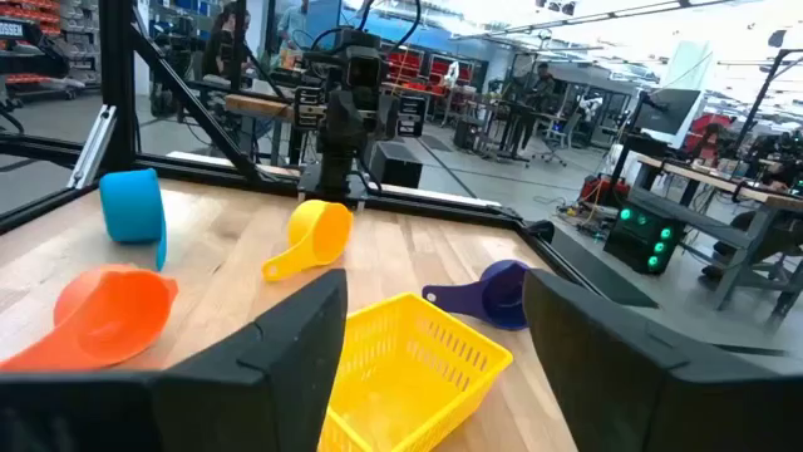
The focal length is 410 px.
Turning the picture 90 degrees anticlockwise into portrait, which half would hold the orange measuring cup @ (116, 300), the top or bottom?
bottom
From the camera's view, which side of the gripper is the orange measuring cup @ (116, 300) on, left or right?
left
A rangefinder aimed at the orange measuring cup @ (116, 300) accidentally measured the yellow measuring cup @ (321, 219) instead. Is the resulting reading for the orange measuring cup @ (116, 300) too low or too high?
too high
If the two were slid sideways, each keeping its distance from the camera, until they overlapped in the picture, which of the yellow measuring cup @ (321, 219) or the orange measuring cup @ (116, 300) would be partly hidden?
the yellow measuring cup
